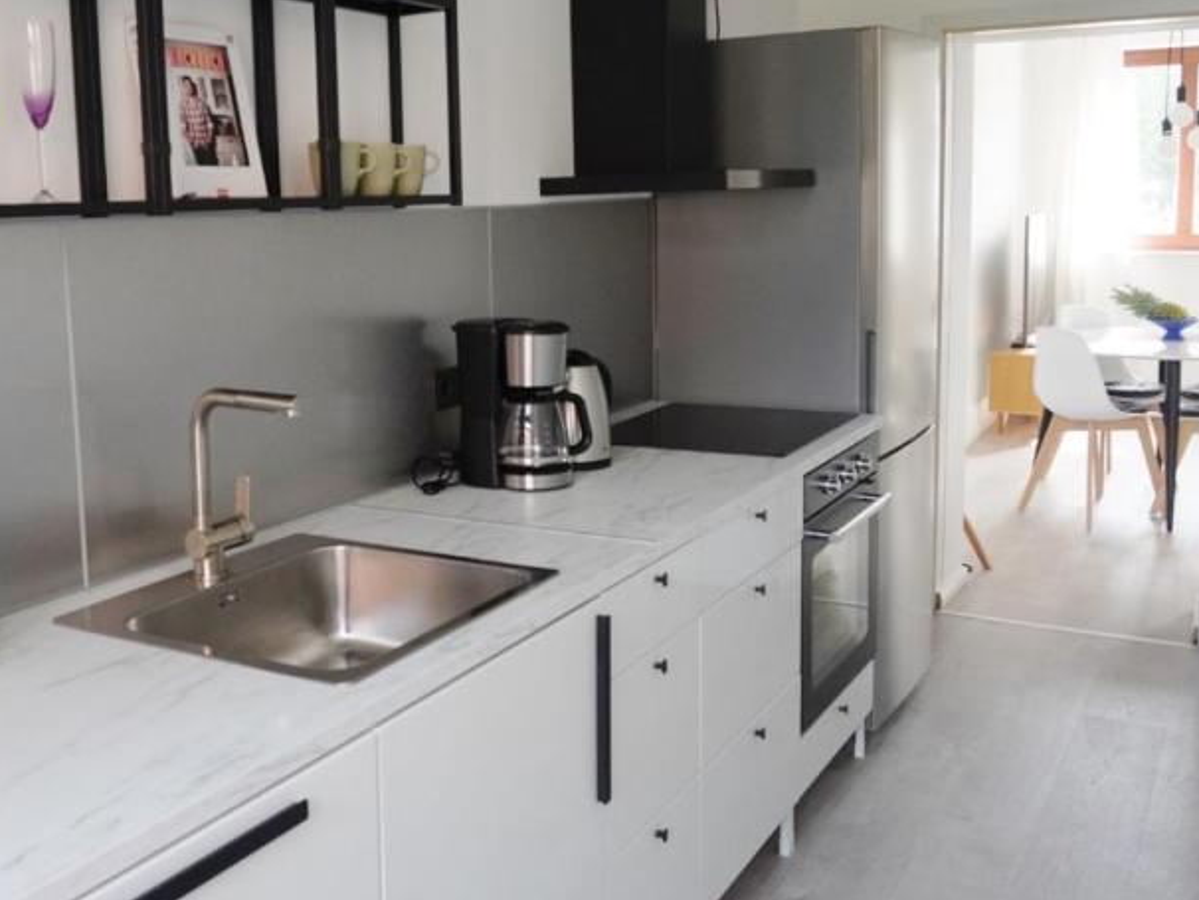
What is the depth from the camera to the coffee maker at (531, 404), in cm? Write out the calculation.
Edges: (522, 319), (522, 491)
Actual size parallel to the image plane ≈ 34.5 cm
Apparent size = 491 - 319 = 172 px
Focal length ≈ 1330 px
Distance = focal length * actual size / apparent size = 1330 * 34.5 / 172 = 266.8 cm
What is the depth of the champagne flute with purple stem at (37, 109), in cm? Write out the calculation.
Edges: (40, 19), (39, 201)
Actual size parallel to the image plane ≈ 24.7 cm
Apparent size = sqrt((40 - 39)^2 + (201 - 19)^2) = 182 px
Distance = focal length * actual size / apparent size = 1330 * 24.7 / 182 = 180.5 cm
